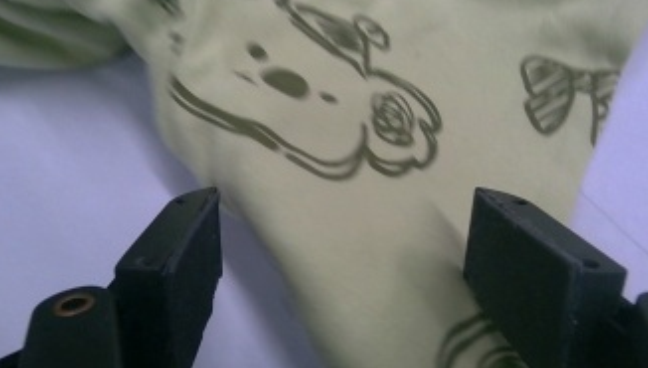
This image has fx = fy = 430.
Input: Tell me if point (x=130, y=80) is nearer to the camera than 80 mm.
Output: nope
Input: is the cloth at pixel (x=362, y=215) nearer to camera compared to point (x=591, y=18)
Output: yep
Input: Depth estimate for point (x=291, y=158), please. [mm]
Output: ~117 mm
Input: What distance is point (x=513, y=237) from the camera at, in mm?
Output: ~82 mm
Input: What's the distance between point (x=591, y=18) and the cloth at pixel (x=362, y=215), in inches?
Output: ~4.8 in
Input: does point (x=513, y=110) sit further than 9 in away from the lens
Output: nope
